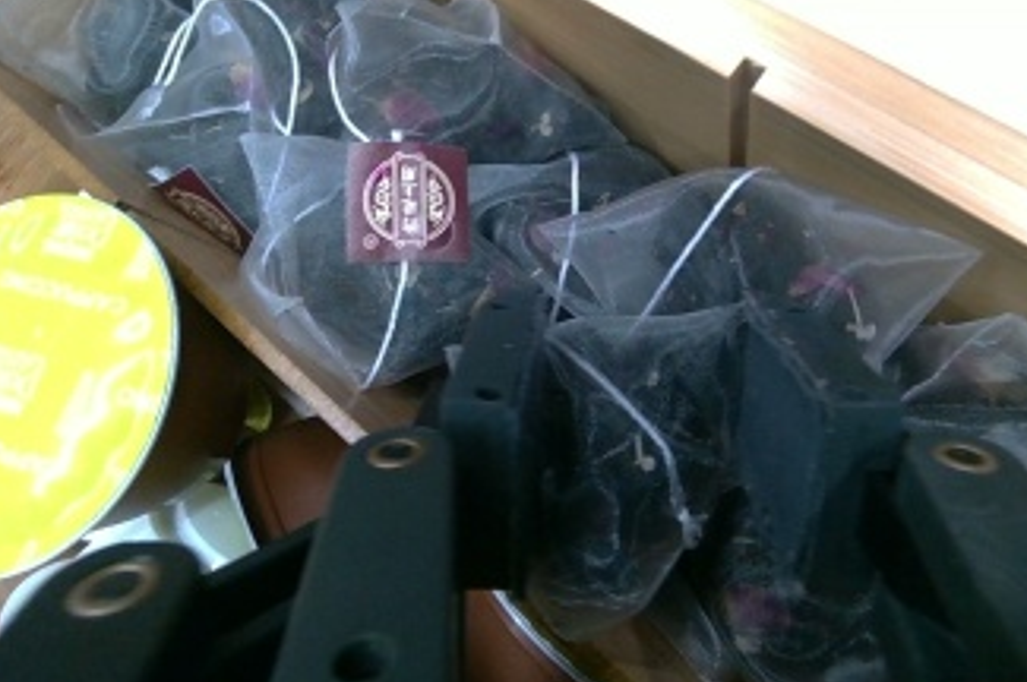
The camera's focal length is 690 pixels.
If the robot collected items in top-down order as shown in the photo, which of the yellow capsule at pixel column 26, row 377 or the maroon tag at pixel column 409, row 200 would be collected later? Answer: the yellow capsule
After rotating the picture a whole turn, is the maroon tag at pixel column 409, row 200 on the left or right of the yellow capsule at pixel column 26, row 377? Answer: right
Measuring distance in pixels from the image's bottom edge, which of the yellow capsule at pixel column 26, row 377 or the maroon tag at pixel column 409, row 200 is farther? Answer: the maroon tag
If we want the yellow capsule at pixel column 26, row 377 and the maroon tag at pixel column 409, row 200 less likely to touch, which way should the yellow capsule at pixel column 26, row 377 be nudged sideways in the picture, left or right? Answer: left
